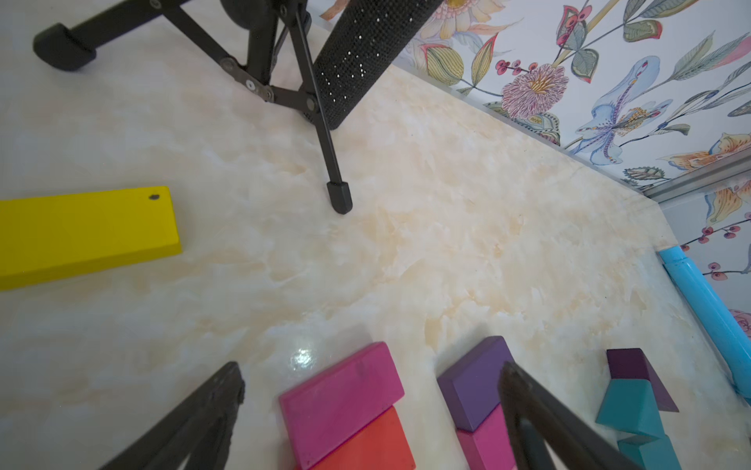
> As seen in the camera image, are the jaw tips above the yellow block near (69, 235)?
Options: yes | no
no
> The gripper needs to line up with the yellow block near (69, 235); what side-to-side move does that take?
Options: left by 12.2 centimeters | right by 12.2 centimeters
left by 12.2 centimeters
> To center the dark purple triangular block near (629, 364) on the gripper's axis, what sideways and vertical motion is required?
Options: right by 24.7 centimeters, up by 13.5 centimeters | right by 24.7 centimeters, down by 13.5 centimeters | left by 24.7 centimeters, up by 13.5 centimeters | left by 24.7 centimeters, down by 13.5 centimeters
right by 24.7 centimeters, down by 13.5 centimeters
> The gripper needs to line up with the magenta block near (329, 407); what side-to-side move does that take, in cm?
Left by 2.0 centimeters
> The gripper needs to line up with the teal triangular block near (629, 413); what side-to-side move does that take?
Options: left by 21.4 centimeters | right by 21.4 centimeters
right by 21.4 centimeters
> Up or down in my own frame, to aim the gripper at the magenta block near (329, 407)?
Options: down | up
down
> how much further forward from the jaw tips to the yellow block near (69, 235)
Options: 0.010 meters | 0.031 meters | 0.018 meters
0.031 meters
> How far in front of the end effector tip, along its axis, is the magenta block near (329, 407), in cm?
1.5 centimeters
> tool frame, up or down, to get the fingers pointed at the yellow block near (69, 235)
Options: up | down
up
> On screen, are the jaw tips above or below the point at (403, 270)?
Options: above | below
below
